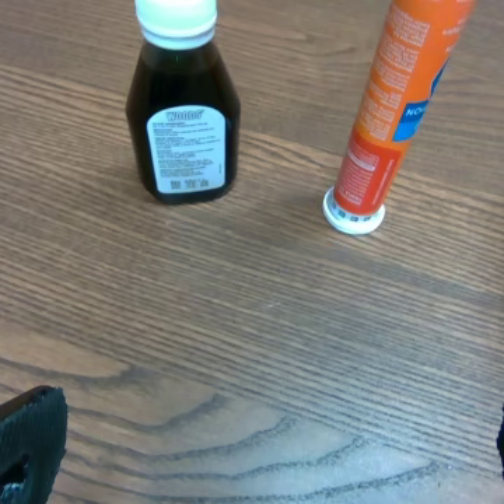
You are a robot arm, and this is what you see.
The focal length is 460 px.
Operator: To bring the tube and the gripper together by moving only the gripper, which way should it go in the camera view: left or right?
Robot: Right
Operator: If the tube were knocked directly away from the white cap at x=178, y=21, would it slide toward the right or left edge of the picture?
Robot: Right
